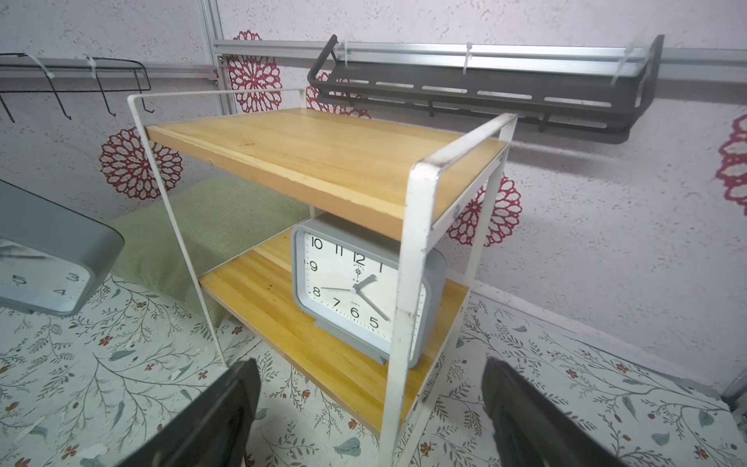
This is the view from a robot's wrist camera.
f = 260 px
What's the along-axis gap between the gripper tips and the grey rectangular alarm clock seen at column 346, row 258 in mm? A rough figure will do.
147

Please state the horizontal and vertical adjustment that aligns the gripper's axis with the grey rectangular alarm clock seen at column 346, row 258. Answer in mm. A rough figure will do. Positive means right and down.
[-25, 46]

